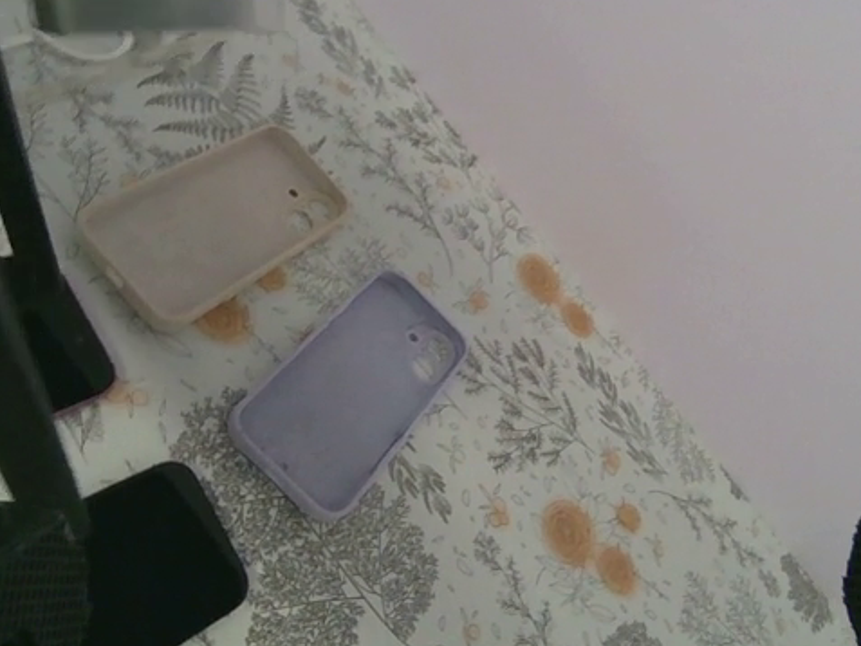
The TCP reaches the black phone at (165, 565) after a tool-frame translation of 129 millimetres to the left, 174 millimetres down and 166 millimetres forward.
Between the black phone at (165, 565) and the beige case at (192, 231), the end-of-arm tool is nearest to the black phone.
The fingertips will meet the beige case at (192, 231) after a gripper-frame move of 153 millimetres to the left, 81 millimetres down and 311 millimetres forward.
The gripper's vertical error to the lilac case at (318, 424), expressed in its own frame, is 166 millimetres down.
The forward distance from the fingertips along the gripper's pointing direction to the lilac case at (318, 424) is 257 millimetres.
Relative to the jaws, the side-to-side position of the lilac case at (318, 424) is 81 millimetres to the left.
